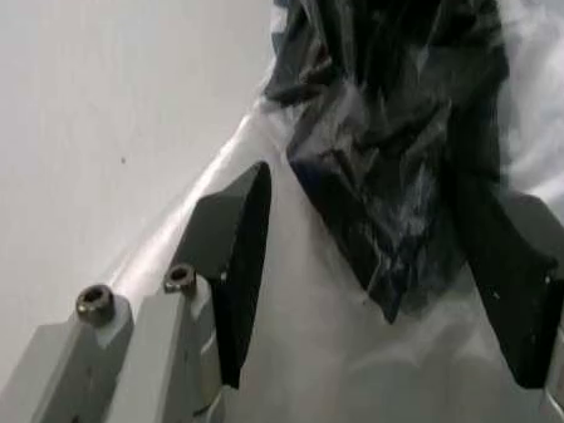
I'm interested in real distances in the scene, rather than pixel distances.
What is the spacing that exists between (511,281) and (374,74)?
0.056 m

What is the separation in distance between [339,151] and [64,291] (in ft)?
0.543

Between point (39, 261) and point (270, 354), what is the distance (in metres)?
0.142

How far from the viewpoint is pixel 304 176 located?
0.128 metres

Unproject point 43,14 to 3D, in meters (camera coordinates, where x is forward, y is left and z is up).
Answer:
(0.208, 0.118, 0.074)

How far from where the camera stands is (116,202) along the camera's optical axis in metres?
0.200

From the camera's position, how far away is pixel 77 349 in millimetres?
78

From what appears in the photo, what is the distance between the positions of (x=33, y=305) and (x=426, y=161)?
211mm

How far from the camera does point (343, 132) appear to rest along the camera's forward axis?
0.120 meters

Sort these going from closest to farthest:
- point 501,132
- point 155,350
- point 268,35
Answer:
1. point 155,350
2. point 501,132
3. point 268,35

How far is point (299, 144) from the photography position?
0.129m

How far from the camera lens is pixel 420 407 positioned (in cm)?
12.7

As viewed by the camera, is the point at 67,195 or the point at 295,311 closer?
the point at 295,311

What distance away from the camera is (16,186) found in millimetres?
224

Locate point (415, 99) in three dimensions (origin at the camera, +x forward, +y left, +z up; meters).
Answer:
(0.113, -0.038, 0.024)

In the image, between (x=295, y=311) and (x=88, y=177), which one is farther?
(x=88, y=177)

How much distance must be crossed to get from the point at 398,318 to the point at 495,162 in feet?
0.151

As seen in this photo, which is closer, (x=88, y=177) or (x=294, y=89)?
(x=294, y=89)

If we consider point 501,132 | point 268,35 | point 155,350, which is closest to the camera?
point 155,350

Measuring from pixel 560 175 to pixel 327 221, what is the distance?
0.068 metres

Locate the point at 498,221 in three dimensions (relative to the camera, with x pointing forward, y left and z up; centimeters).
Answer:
(9.5, -5.3, -0.2)

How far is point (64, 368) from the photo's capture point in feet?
0.244

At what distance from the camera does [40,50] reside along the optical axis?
0.692 ft
